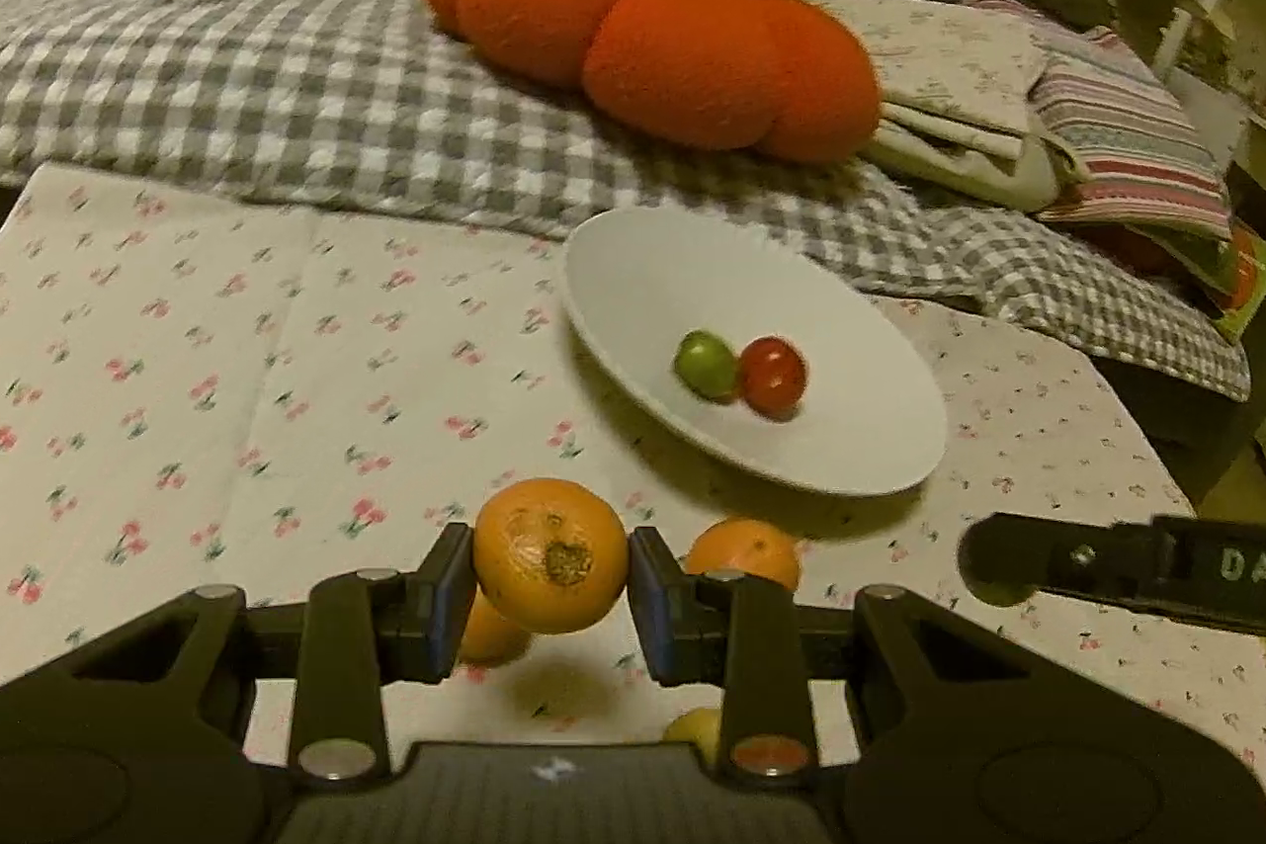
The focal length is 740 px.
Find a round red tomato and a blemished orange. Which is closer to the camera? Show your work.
Round red tomato: at (773, 376), depth ≈ 33.4 cm
Blemished orange: at (548, 545), depth ≈ 13.8 cm
Compare the depths: 13.8 < 33.4
Answer: blemished orange
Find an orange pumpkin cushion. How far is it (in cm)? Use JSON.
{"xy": [686, 58], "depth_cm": 40.3}
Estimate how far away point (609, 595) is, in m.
0.139
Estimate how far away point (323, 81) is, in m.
0.403
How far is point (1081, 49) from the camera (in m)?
0.655
